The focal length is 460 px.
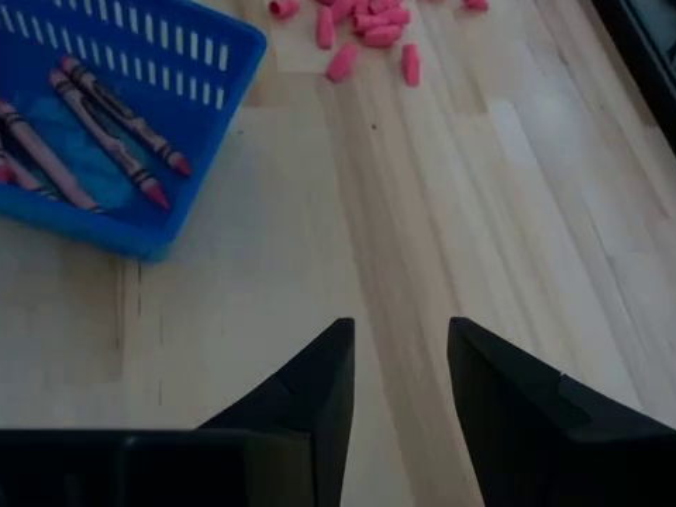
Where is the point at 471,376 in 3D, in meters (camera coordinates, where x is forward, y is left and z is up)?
(0.087, -0.026, -0.024)

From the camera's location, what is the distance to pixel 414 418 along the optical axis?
21.1cm

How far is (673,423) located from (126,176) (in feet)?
1.041

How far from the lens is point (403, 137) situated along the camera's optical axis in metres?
0.277

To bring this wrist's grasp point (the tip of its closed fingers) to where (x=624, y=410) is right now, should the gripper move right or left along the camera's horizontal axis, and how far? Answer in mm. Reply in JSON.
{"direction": "right", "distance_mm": 23}

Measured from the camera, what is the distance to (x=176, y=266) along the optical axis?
0.702 feet

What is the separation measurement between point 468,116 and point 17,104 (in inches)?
9.86

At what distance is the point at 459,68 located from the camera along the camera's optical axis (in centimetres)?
31.5

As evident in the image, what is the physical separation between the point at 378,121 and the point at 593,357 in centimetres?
18.4

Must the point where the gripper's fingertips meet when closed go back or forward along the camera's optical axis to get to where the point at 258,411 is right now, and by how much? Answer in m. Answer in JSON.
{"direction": "back", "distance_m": 0.045}

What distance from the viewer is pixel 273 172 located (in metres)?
0.246

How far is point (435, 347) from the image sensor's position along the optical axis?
228 millimetres

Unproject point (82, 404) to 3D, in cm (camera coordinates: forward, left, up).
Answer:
(18.3, 10.0, -5.9)

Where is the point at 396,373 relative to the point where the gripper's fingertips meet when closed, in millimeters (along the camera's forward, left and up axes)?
(109, -12, -38)

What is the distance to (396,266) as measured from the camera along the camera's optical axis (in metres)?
0.241

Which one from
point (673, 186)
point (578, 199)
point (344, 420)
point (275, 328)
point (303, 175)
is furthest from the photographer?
point (673, 186)

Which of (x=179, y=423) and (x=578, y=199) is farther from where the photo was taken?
(x=578, y=199)

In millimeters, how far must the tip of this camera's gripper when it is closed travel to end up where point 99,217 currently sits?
111

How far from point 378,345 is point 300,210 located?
3.15 inches

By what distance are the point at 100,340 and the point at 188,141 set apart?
0.343 feet

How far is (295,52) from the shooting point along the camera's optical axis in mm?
284

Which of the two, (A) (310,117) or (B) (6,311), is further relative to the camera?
(A) (310,117)

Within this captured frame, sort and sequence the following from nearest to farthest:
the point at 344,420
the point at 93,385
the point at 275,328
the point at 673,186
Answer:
the point at 344,420 → the point at 93,385 → the point at 275,328 → the point at 673,186

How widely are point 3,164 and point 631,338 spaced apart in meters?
0.330

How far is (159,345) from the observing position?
0.652ft

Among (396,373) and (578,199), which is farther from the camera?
(578,199)

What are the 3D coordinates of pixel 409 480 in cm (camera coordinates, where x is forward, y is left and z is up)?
(20.0, -3.2, -10.1)
